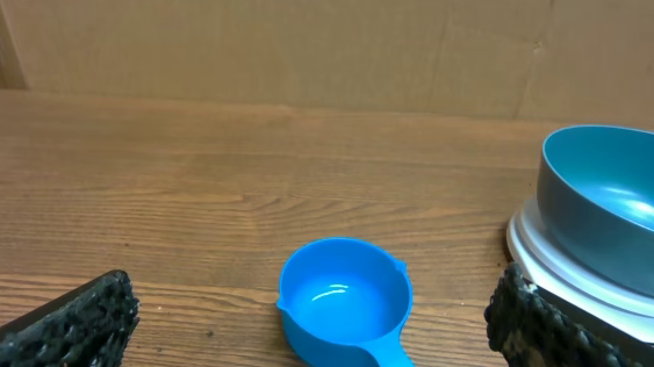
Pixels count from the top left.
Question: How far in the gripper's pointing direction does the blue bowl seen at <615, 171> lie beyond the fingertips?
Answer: 241mm.

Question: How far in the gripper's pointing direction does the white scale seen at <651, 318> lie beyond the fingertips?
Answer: 116mm.

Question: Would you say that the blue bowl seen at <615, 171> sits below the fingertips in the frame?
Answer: No.

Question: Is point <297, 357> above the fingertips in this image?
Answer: No.

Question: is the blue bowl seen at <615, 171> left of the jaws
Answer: No.

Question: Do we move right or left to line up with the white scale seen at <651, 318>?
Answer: Right.

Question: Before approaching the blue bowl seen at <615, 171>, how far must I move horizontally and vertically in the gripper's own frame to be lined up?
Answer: Right: 277mm / down: 93mm.

